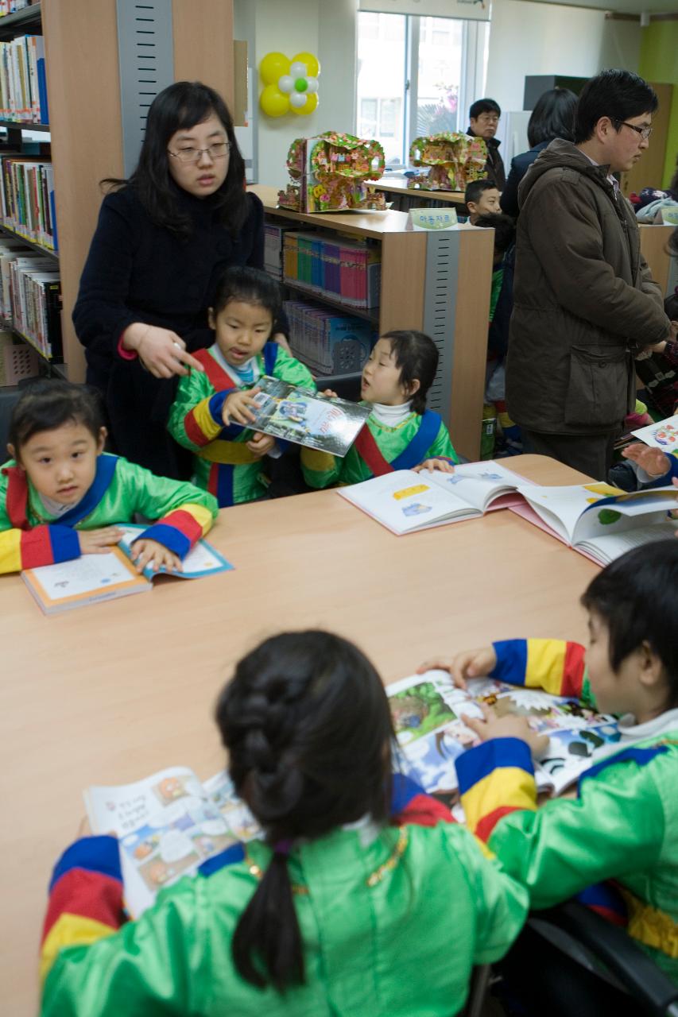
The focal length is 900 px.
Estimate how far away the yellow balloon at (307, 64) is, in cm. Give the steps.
Edge pixels: (290, 67), (319, 67)
Real size ≈ 27.3 cm
Size in pixels = 319 − 290 = 29 px
Distance from the camera = focal length × real size ÷ size in pixels = 900 × 27.3 ÷ 29 = 847.2 cm
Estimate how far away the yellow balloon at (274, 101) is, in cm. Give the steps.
Edge pixels: (273, 84), (273, 119)
Real size ≈ 31.9 cm
Size in pixels = 119 − 84 = 35 px
Distance from the camera = focal length × real size ÷ size in pixels = 900 × 31.9 ÷ 35 = 820.3 cm
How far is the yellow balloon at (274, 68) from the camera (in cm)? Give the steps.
Edge pixels: (274, 52), (274, 83)
Real size ≈ 28.6 cm
Size in pixels = 83 − 52 = 31 px
Distance from the camera = focal length × real size ÷ size in pixels = 900 × 28.6 ÷ 31 = 830.3 cm
